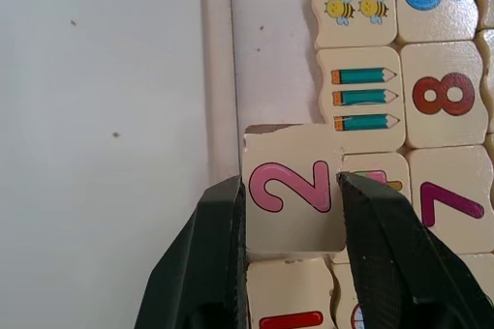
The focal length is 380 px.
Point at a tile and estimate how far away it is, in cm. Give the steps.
Position in the image: (447, 115)
Edge pixels: (441, 42), (448, 146)
Size in the image = √((448 − 441)² + (146 − 42)²) = 104 px
Actual size ≈ 3.5 cm
Depth = focal length × actual size / size in the image = 380 × 3.5 / 104 = 12.8 cm
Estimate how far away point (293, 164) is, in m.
0.098
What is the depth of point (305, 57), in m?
0.130
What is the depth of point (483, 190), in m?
0.125
